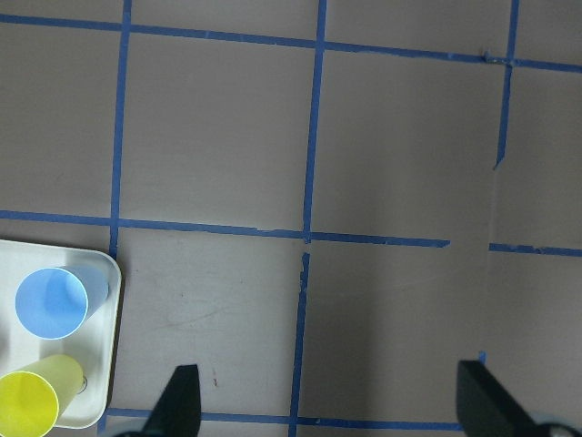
| fingertip distance (the IKEA cup at x=57, y=298) | 41.5 cm |
